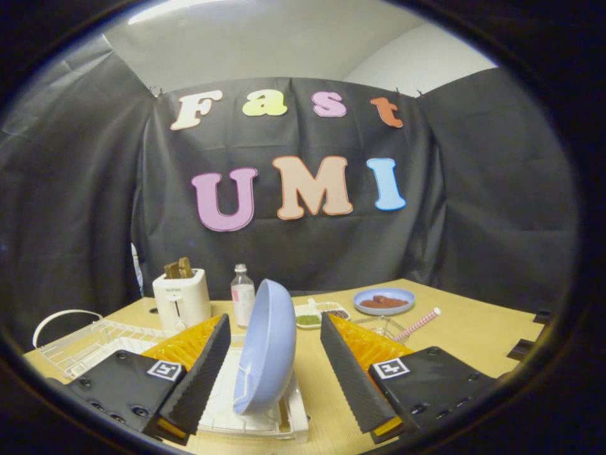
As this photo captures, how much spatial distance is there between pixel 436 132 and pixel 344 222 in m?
0.940

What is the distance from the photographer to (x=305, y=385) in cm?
24.6

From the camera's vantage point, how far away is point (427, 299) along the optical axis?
0.564 metres

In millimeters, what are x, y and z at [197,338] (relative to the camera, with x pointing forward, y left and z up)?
(90, 59, -73)

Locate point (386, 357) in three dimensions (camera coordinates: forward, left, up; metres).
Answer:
(0.076, -0.044, -0.072)

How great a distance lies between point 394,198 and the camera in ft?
3.164

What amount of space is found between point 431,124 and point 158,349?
1.550 m

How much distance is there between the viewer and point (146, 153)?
0.774 metres

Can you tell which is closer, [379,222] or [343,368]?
[343,368]

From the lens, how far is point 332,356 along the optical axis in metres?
0.102

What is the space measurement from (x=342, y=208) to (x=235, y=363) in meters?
0.801

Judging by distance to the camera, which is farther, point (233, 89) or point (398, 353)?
point (233, 89)

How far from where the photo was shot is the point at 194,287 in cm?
43.2

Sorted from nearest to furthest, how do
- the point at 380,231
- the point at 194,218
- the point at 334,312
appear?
the point at 334,312 → the point at 194,218 → the point at 380,231

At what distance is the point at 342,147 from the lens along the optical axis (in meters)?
0.943

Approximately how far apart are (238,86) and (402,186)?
1106 mm

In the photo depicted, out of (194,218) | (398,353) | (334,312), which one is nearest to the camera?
(398,353)

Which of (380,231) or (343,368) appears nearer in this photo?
(343,368)

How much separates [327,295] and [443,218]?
2.698ft

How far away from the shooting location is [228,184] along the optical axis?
33.74 inches

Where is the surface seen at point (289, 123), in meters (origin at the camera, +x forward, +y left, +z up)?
(0.904, 0.052, 0.591)

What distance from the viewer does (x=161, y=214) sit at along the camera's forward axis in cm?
79.6

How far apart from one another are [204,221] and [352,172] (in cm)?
73.0
